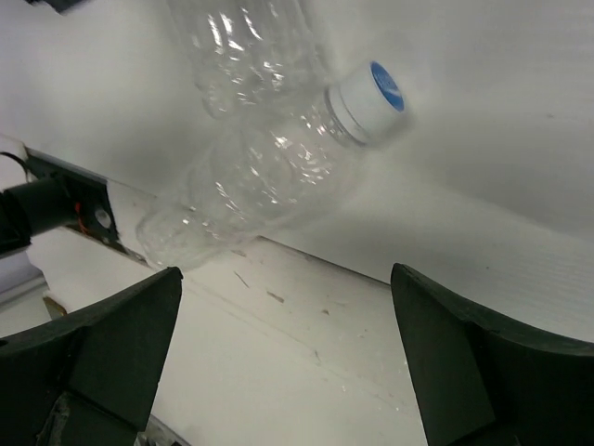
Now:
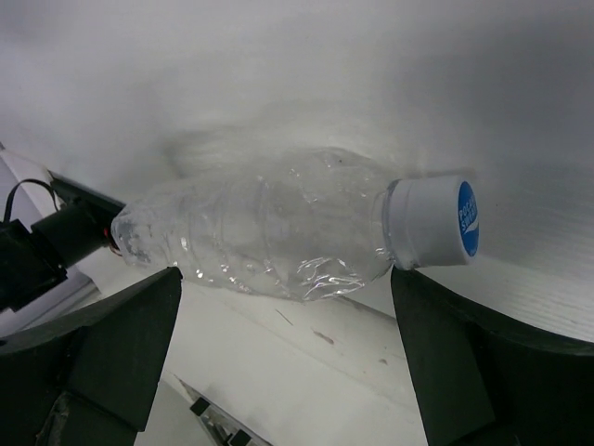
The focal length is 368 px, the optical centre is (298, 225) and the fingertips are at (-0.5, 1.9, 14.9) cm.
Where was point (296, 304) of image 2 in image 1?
[254, 263]
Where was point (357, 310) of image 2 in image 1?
[307, 261]
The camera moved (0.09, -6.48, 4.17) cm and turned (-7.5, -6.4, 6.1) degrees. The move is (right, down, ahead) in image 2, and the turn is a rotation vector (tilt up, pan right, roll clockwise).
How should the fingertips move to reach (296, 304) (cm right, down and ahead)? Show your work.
Match in image 1: (254, 263)
Lens distortion: small
Without the rotation = (254, 263) rotated by (7.5, 6.4, -6.1) degrees = (297, 217)
Disparity in y = 217 - 304 = -87 px
Pixels from centre = 217 - 225 = -8 px
Depth = (focal length * move down - pixels from centre * move ahead) / disparity = (368 * (-6.48) - (-8) * 4.17) / (-87) = (-2384.64 - (-33.36)) / (-87) = -2351.28 / (-87) = 27.0 cm
Right of the camera = (x - centre x) * depth / focal length = (296 - 298) * 27.0 / 368 = -0.1 cm
Down from the camera = (y - centre y) * depth / focal length = (304 - 225) * 27.0 / 368 = 5.8 cm
Offset = (right, down, depth) - fingertips = (-0.1, 5.8, 27.0) - (-0.5, 1.9, 14.9) = (0.4, 3.9, 12.1) cm
Between the fingers? no
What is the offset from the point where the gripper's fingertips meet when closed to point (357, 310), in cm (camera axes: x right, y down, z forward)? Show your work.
Match in image 1: (307, 261)
Lens distortion: small
Without the rotation = (307, 261) rotated by (7.5, 6.4, -6.1) degrees = (350, 209)
Disparity in y = 209 - 310 = -101 px
Pixels from centre = 209 - 225 = -16 px
Depth = (focal length * move down - pixels from centre * move ahead) / disparity = (368 * (-6.48) - (-16) * 4.17) / (-101) = (-2384.64 - (-66.72)) / (-101) = -2317.92 / (-101) = 22.9 cm
Right of the camera = (x - centre x) * depth / focal length = (357 - 298) * 22.9 / 368 = 3.7 cm
Down from the camera = (y - centre y) * depth / focal length = (310 - 225) * 22.9 / 368 = 5.3 cm
Offset = (right, down, depth) - fingertips = (3.7, 5.3, 22.9) - (-0.5, 1.9, 14.9) = (4.2, 3.4, 8.0) cm
Between the fingers? no
